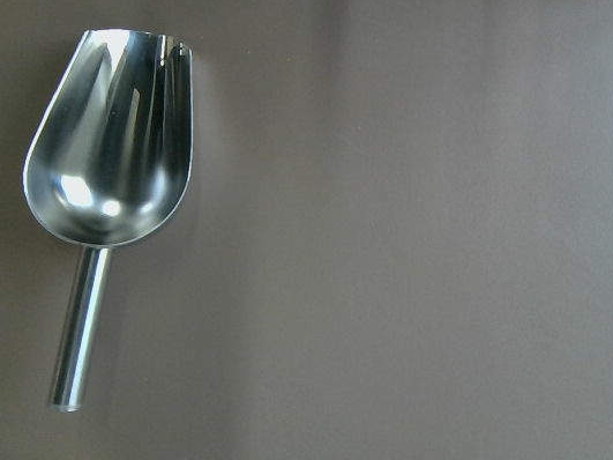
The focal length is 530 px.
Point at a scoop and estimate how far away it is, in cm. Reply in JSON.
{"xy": [111, 176], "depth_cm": 34.9}
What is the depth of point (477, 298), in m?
0.383
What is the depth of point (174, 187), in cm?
35.1
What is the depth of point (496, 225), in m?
0.385
